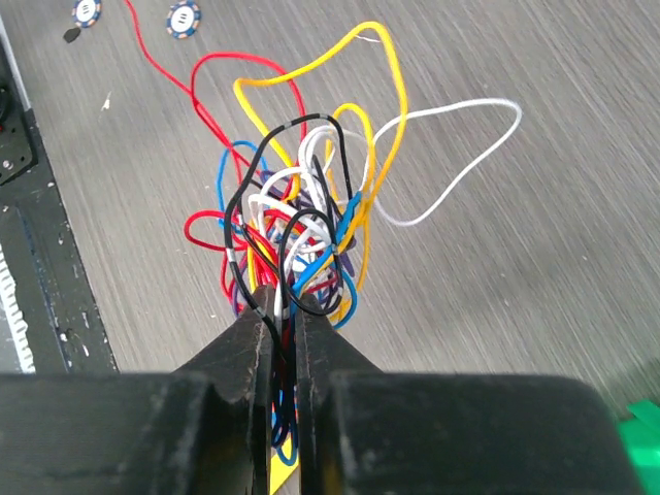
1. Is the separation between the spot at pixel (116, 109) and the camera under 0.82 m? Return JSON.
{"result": true}
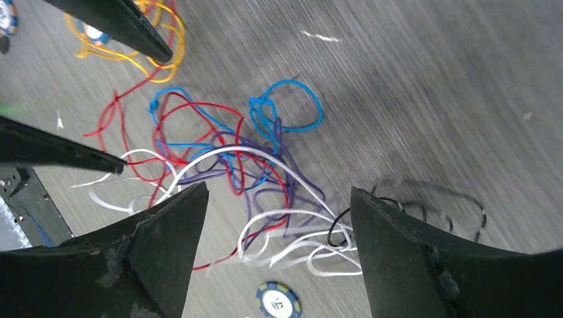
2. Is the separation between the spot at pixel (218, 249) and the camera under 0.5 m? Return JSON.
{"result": true}
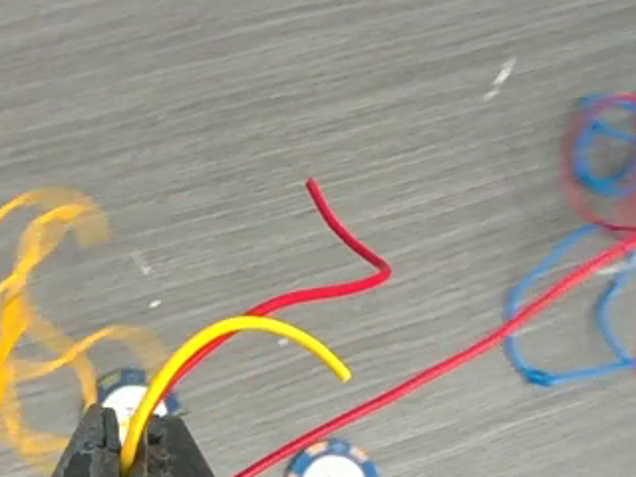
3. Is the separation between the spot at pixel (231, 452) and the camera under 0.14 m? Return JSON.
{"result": false}
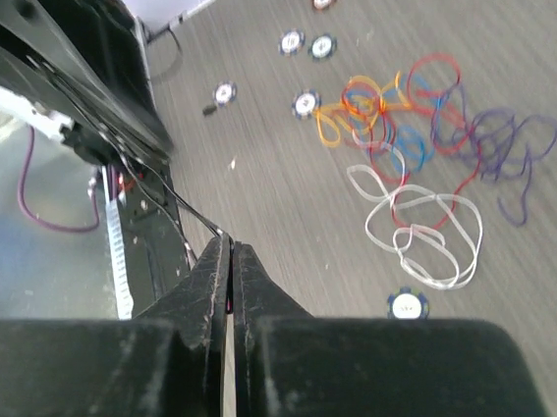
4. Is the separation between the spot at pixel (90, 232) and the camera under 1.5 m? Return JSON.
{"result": true}
